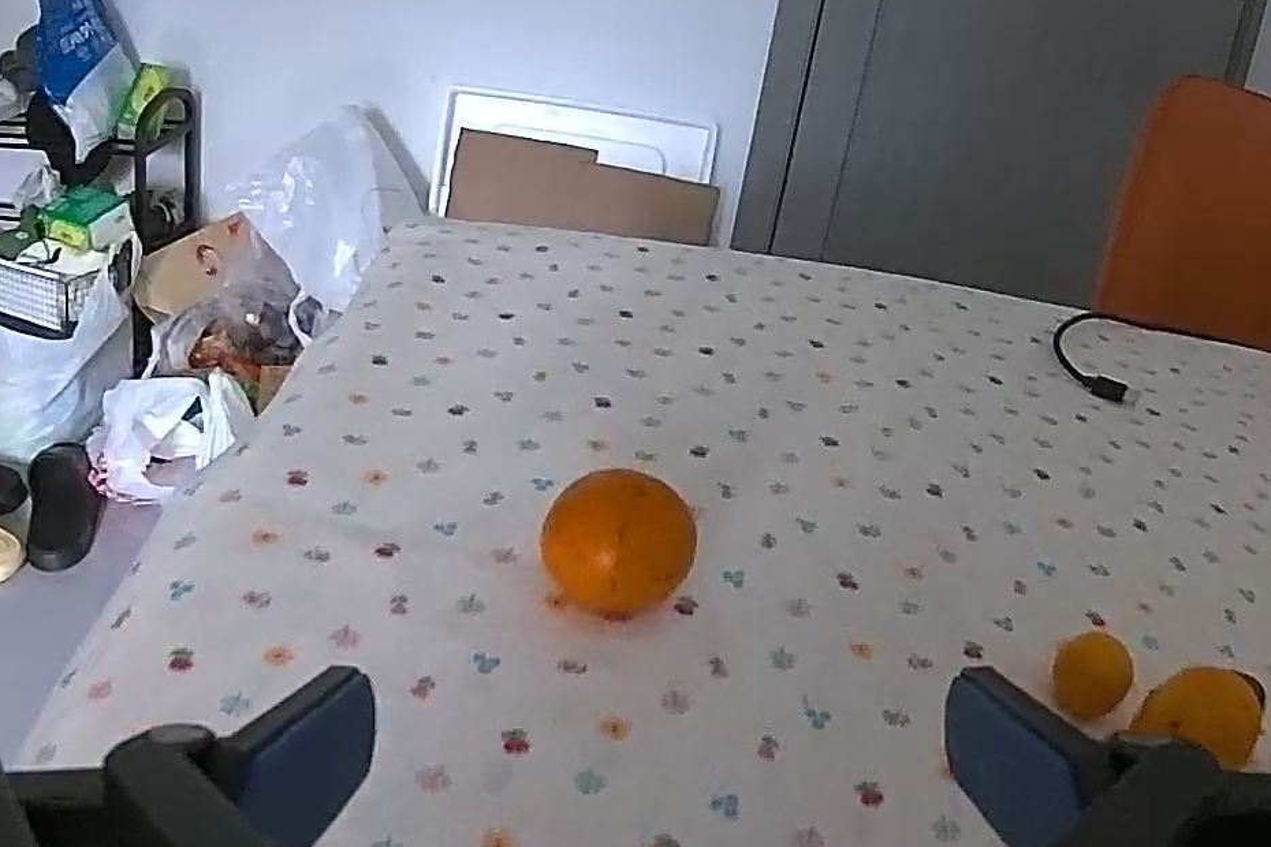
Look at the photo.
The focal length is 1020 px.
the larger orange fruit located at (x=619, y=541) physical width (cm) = 4.1
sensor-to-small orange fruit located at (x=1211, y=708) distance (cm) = 23.8
